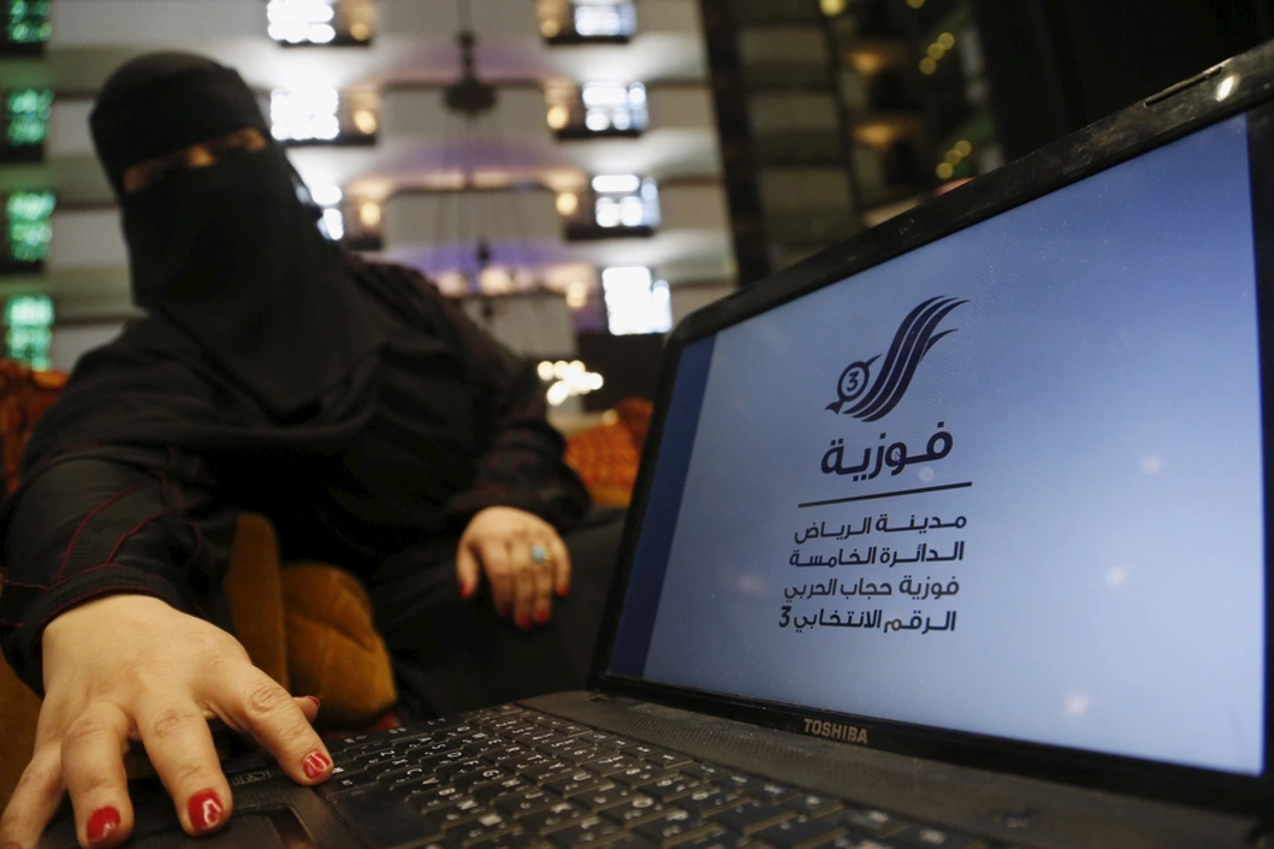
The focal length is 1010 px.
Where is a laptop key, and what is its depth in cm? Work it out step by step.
Pixel: (752, 817)
Endpoints: (712, 818), (794, 814)
Size in pixels = √((794 − 712)² + (818 − 814)²) = 82 px
Physical size ≈ 1.7 cm
Depth = focal length × physical size ÷ size in pixels = 1010 × 1.7 ÷ 82 = 20.9 cm
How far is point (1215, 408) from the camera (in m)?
0.206
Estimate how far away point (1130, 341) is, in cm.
22.6
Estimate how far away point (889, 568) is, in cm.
26.5
